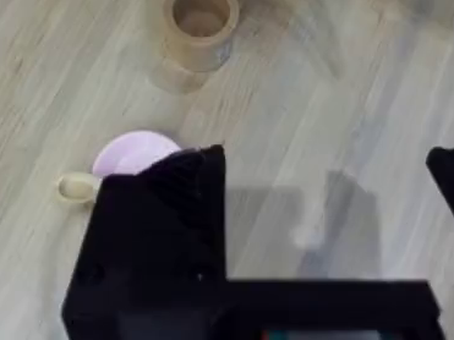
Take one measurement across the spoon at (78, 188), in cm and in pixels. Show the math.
Physical size ~ 2.4 cm
Endpoints: (78, 173), (78, 203)
Size in the image = 203 - 173 = 30 px
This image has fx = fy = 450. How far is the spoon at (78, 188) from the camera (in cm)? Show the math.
Depth = focal length * physical size / size in the image = 450 * 2.4 / 30 = 36.0 cm
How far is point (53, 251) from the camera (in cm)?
34.8
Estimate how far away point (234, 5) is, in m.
0.34
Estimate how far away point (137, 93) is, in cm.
38.0
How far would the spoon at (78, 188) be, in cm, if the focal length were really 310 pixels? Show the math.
Depth = focal length * physical size / size in the image = 310 * 2.4 / 30 = 24.8 cm
